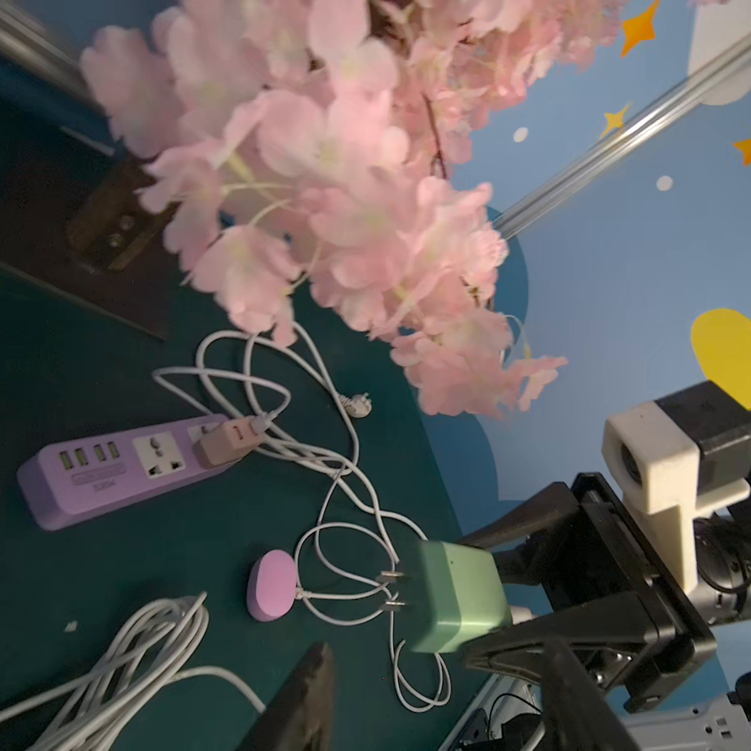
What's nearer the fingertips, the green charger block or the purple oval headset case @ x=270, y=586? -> The green charger block
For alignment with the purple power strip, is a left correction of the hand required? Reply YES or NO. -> YES
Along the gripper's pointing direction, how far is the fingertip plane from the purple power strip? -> Roughly 20.0 cm
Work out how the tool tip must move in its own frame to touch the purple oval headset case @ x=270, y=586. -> Left by 15.5 cm, then down by 22.7 cm, then forward by 21.8 cm
